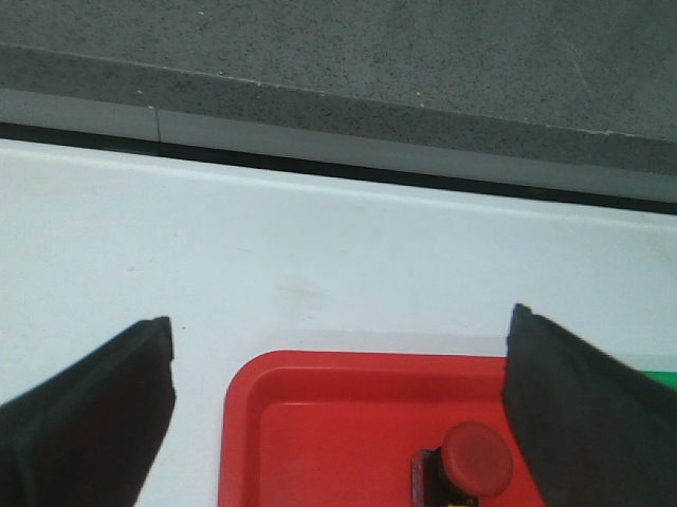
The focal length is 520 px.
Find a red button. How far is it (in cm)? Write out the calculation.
Pixel: (476, 454)
Opposite edges: (442, 462), (511, 456)
Size in the image = √((511 - 442)² + (462 - 456)²) = 69 px
Physical size ≈ 3.7 cm
Depth = focal length × physical size / size in the image = 520 × 3.7 / 69 = 27.9 cm
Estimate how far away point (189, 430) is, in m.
0.326
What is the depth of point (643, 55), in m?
0.568
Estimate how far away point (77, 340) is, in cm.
34.7
